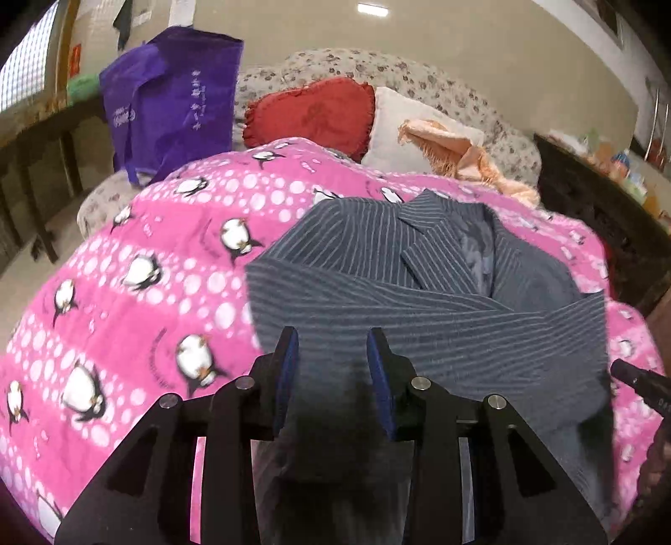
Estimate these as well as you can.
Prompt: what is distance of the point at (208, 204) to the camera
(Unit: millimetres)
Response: 275mm, roughly.

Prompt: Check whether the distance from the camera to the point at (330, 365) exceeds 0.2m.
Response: no

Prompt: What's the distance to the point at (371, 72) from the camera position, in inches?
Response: Close to 27.4in.

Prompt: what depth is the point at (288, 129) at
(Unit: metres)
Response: 0.673m from the camera.

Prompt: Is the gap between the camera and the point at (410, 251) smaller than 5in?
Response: no

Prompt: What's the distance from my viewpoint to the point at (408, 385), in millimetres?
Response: That's 77mm.

